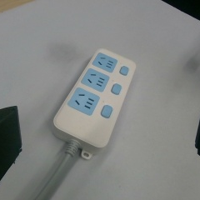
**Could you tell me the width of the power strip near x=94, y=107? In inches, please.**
~2.7 inches

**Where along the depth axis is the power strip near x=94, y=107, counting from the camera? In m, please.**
~0.236 metres

